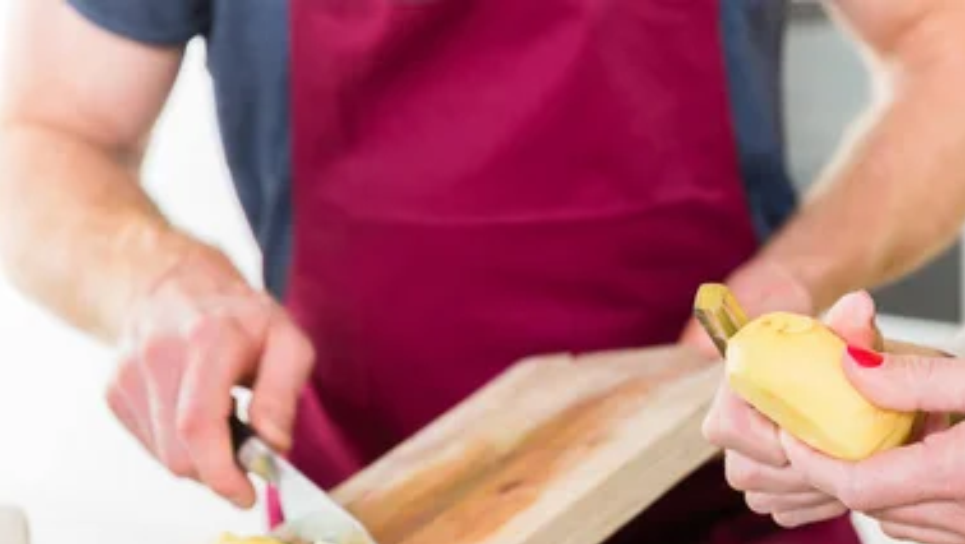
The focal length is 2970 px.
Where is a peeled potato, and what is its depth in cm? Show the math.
Location: (810, 386)
Opposite edges: (736, 333), (889, 448)
Apparent size = sqrt((889 - 736)^2 + (448 - 333)^2) = 191 px
Physical size ≈ 7.4 cm
Distance = focal length * physical size / apparent size = 2970 * 7.4 / 191 = 115.1 cm
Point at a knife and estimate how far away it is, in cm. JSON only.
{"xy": [310, 506], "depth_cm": 141.8}
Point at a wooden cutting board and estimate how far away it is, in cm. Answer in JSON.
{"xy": [448, 542], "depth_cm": 142.4}
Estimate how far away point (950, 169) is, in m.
1.716
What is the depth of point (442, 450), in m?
1.558
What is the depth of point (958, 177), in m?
1.723
